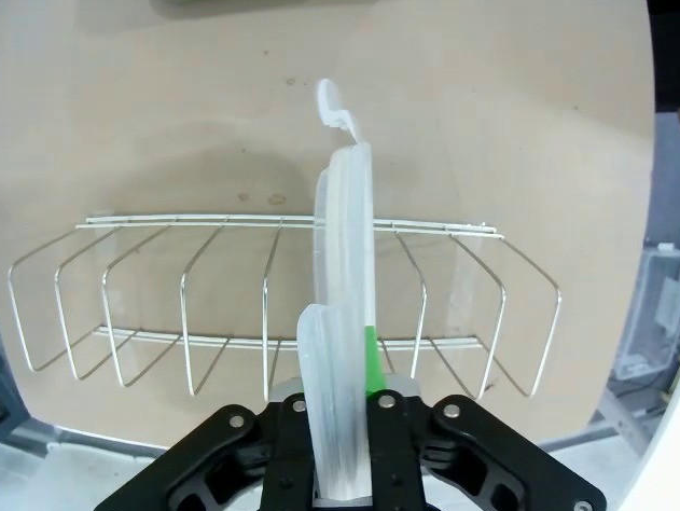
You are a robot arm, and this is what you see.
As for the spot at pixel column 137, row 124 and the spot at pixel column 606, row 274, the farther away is the spot at pixel column 606, row 274.
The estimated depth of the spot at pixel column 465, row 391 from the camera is 305 millimetres.
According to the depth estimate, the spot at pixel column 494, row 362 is 300 millimetres from the camera.
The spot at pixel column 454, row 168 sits 256 millimetres from the camera.
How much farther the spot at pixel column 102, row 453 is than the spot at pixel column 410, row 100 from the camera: 1041 millimetres.
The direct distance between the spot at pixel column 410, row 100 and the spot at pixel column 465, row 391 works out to 233 millimetres.
